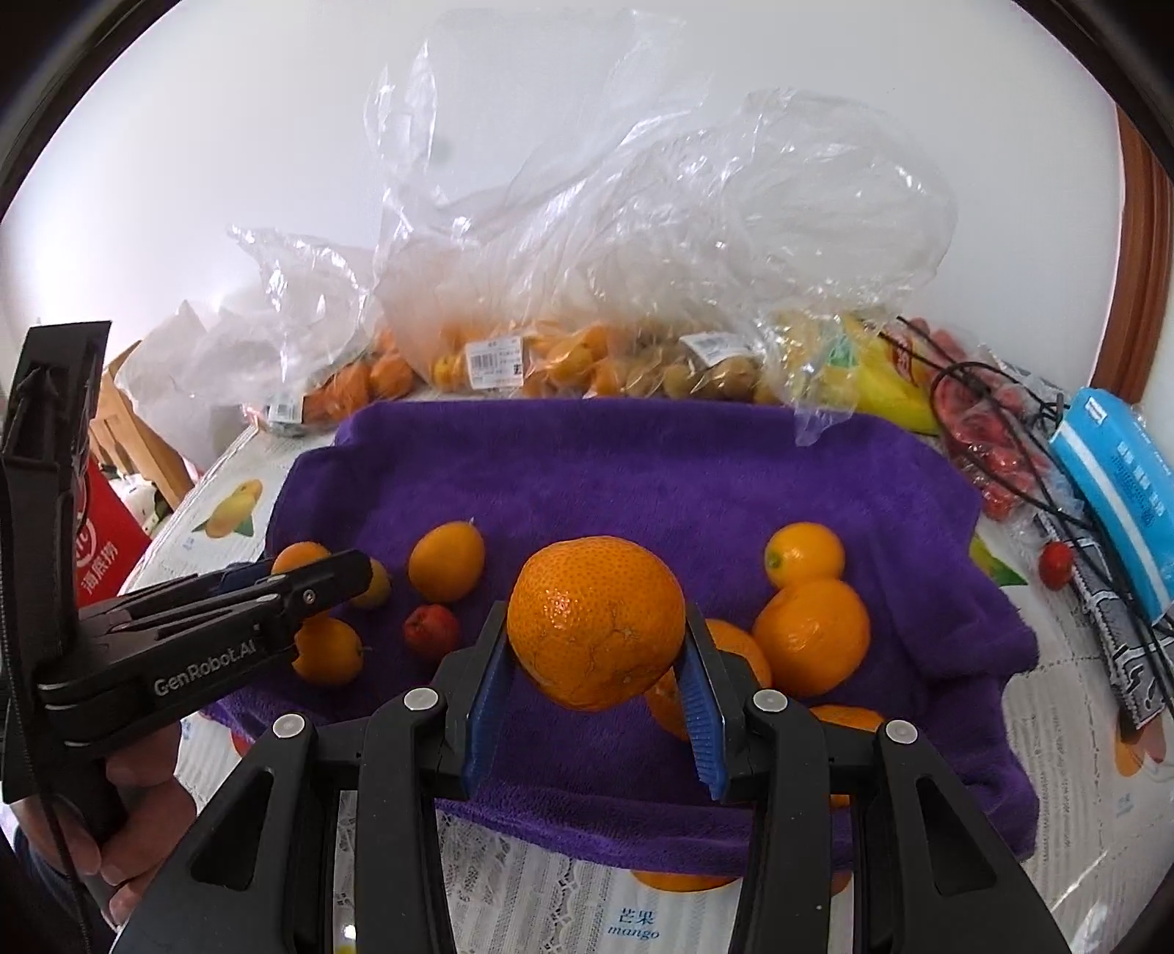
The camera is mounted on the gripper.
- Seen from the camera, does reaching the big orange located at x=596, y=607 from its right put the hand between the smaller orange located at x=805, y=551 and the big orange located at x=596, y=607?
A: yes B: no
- A
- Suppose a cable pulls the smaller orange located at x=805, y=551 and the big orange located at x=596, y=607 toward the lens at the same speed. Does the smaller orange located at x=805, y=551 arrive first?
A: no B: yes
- A
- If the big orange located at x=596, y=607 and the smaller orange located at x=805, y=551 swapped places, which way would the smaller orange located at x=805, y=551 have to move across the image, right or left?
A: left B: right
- A
